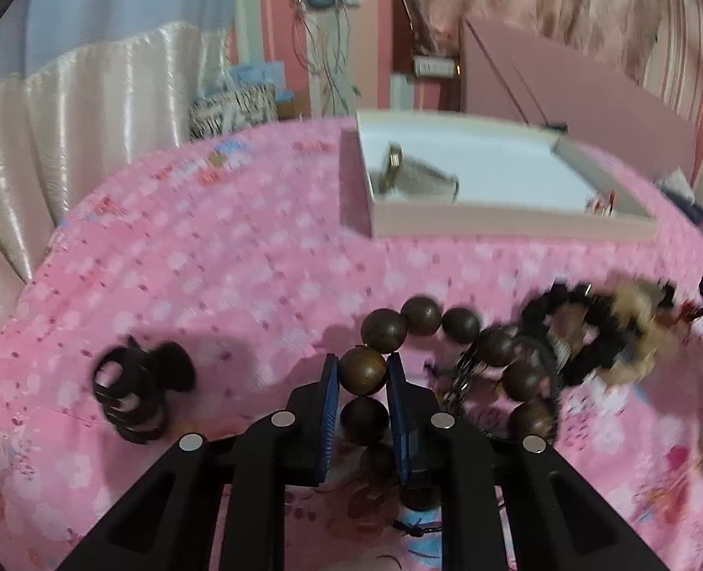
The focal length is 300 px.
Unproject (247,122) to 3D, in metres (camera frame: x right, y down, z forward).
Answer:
(-0.241, -0.375, 0.594)

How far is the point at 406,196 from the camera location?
23.1cm

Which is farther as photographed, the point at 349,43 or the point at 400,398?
the point at 349,43

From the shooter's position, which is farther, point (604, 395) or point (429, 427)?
point (604, 395)

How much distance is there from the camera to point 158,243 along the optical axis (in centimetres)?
21.5

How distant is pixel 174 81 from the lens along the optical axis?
1.291ft

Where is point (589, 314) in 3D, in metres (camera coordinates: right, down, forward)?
(0.139, 0.016, 0.135)

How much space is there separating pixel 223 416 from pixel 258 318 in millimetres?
61

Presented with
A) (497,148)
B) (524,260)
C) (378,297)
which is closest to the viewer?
(378,297)

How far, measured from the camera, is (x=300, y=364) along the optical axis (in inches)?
5.78

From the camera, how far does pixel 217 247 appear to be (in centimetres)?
21.3

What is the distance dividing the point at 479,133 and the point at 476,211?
10.07 inches

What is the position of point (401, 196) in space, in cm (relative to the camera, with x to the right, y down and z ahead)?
(4.0, -7.2, 23.4)

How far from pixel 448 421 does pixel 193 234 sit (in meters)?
0.23

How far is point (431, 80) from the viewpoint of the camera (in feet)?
2.94

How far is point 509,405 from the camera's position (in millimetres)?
125

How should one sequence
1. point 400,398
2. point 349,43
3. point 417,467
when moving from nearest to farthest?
point 417,467, point 400,398, point 349,43

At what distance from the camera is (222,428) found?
0.12 metres

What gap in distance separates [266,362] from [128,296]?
4.89 inches

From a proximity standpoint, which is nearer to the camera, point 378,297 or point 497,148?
point 378,297

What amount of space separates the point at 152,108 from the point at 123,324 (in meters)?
0.48

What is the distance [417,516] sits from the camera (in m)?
0.09

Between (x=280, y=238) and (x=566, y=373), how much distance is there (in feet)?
0.67
